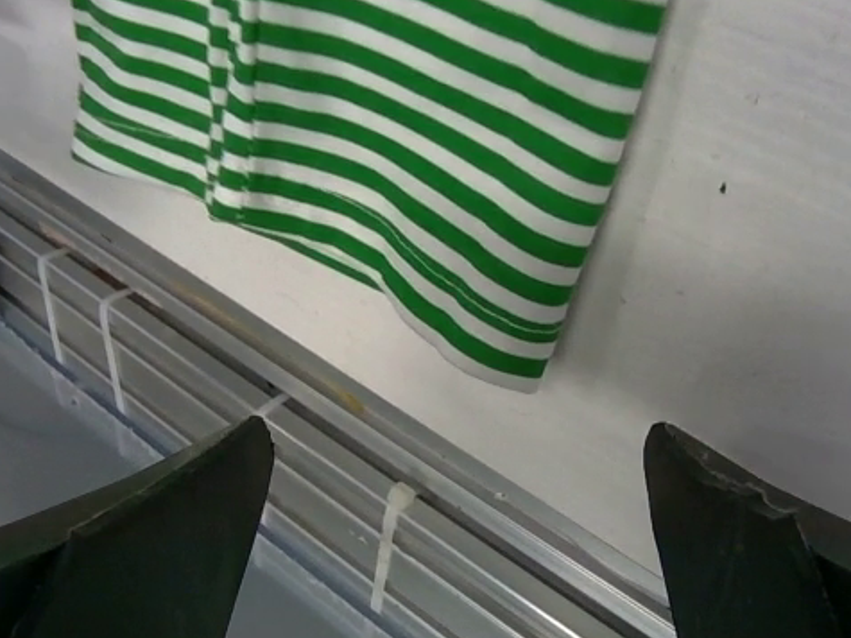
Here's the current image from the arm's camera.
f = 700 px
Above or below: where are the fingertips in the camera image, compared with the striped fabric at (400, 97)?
Below.
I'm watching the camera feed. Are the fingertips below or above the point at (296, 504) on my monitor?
Above.
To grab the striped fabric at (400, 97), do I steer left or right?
Left.
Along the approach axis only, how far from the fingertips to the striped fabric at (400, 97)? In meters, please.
0.066m.
